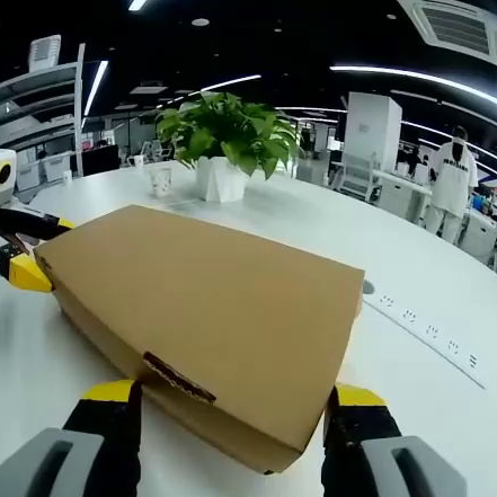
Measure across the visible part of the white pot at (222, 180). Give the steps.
True span ≈ 14.0 cm
Edge pixels: (196, 179), (247, 179)
Span in pixels = 247 − 196 = 51 px
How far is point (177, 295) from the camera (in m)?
0.135
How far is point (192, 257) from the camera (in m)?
0.171
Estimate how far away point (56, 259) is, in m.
0.167
